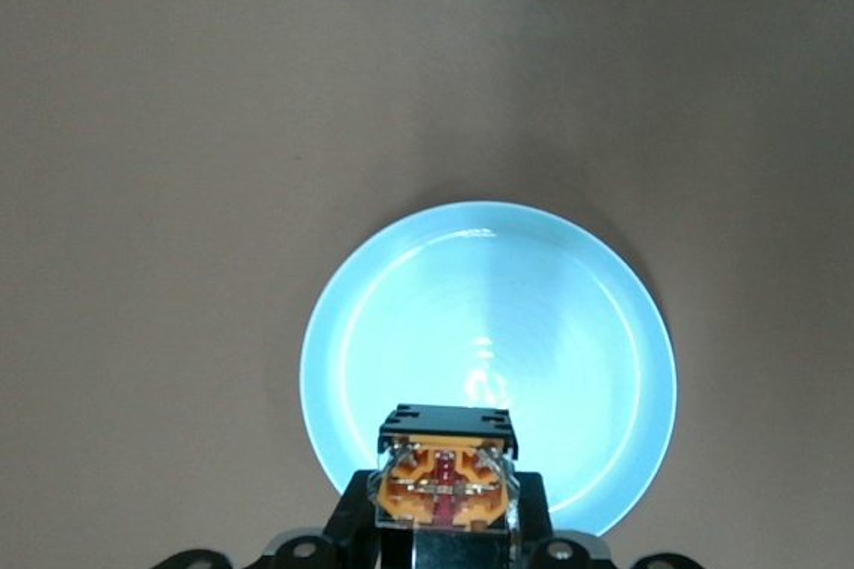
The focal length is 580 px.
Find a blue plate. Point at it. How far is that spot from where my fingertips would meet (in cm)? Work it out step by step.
Where the fingertips would meet: pixel (446, 523), depth ≈ 16.4 cm
Blue plate: pixel (496, 305), depth ≈ 29.1 cm
Ahead = object depth − fingertip depth = 29.1 − 16.4 = 12.7 cm
Right of the fingertips ≈ 1.7 cm
Down from the fingertips ≈ -6.2 cm
Distance = √(ahead² + right² + down²) = √(12.7² + 1.7² + (-6.2)²) = 14.2 cm
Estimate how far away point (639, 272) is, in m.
0.288
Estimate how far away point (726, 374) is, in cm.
29.1
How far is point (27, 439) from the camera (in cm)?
33.4
